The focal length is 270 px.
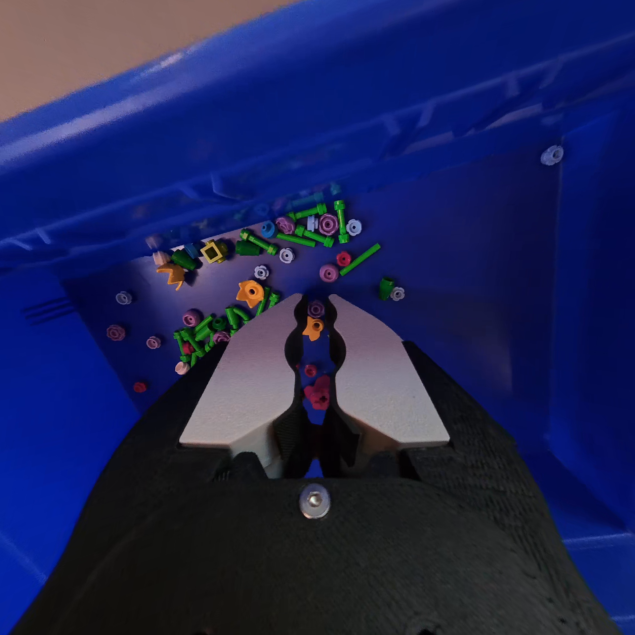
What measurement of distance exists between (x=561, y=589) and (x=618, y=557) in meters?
0.157

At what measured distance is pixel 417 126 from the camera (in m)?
0.063

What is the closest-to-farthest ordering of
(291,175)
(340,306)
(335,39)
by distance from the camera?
(335,39), (291,175), (340,306)

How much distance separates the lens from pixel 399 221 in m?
0.130

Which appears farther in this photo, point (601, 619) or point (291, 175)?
point (291, 175)

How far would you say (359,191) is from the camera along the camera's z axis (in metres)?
0.122

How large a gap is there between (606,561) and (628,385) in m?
0.092

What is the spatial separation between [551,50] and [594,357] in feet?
0.458

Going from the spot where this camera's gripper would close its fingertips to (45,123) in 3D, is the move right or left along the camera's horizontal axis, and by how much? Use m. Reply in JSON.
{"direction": "left", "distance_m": 0.036}

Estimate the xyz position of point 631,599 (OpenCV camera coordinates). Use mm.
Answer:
(136, 122, 116)

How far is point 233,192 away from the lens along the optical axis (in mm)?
72

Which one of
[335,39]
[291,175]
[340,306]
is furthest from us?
[340,306]

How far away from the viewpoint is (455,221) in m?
0.128

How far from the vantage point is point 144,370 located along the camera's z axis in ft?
0.553

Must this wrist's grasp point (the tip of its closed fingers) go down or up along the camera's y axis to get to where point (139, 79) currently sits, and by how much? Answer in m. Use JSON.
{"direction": "up", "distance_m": 0.021}

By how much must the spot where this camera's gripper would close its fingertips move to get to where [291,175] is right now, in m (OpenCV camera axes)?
(-0.007, -0.030, -0.070)

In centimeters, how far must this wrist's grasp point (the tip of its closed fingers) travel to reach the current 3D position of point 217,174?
9.0

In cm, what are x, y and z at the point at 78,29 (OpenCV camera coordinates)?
(-10.0, -12.1, 11.2)

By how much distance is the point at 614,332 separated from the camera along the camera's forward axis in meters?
0.115

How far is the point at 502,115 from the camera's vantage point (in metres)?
0.071

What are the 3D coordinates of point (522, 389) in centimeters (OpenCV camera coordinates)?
(12.2, 4.3, 15.8)

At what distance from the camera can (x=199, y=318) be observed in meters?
0.153

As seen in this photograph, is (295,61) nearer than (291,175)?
Yes

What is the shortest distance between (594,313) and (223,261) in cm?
18.0

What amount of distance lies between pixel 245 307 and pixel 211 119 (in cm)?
11.4

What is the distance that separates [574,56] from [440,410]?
0.076m
